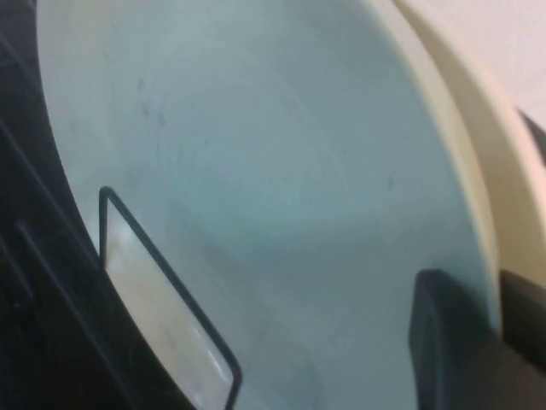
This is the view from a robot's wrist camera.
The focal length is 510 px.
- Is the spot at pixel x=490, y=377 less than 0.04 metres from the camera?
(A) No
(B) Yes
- (A) No
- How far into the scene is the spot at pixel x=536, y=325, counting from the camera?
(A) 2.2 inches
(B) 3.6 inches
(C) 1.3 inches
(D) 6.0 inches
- (B) 3.6 inches
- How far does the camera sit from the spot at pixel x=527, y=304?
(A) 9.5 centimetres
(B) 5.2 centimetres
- (A) 9.5 centimetres
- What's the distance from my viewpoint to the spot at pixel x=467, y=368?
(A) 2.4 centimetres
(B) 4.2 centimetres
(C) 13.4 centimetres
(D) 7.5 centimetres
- (D) 7.5 centimetres
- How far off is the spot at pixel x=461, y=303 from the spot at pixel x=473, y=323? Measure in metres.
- 0.008 metres
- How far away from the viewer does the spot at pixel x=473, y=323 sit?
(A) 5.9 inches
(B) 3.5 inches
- (B) 3.5 inches
